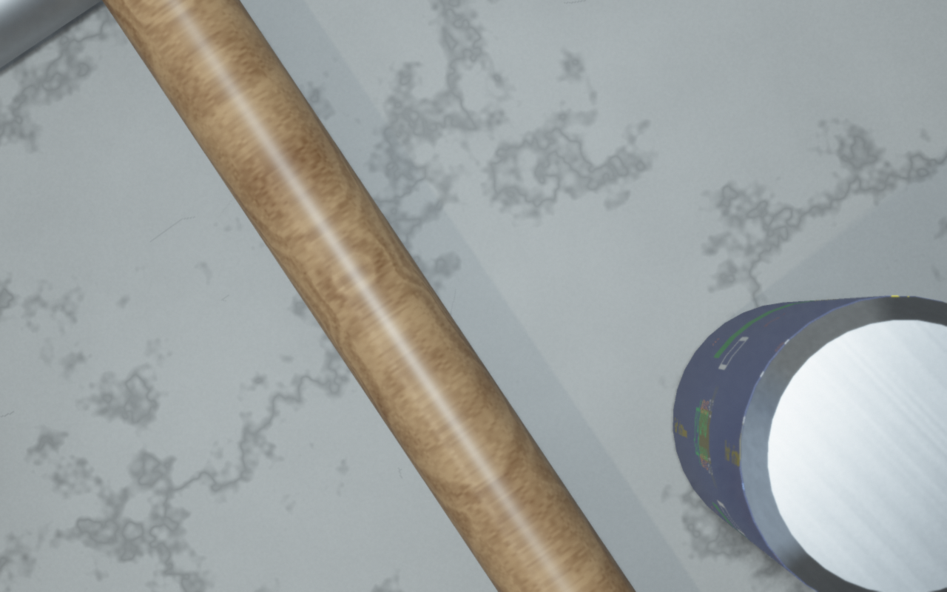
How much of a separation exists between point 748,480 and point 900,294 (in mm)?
144

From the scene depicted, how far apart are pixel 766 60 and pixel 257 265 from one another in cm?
12.3

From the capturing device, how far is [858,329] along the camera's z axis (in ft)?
1.204

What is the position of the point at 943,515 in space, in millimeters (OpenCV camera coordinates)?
(77, 36, 367)

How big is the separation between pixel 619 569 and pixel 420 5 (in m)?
0.133

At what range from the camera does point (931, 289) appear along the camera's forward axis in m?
0.501

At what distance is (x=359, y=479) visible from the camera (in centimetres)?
50.1

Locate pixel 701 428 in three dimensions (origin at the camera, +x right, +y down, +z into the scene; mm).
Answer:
(44, 26, 435)

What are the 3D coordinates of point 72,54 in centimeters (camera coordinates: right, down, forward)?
(-9.0, -5.4, 50.2)

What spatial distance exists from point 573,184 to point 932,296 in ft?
0.277

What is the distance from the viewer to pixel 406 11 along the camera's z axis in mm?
502

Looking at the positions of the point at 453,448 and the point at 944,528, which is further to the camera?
the point at 453,448

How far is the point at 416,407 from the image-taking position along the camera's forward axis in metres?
0.476

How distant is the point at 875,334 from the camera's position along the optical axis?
367 millimetres

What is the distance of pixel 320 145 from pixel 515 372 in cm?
6.8

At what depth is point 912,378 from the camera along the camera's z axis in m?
0.367

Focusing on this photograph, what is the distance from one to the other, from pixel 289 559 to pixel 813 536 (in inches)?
6.55

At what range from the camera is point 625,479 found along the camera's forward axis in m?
0.501

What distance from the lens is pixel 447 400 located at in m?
0.475

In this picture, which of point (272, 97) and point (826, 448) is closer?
point (826, 448)
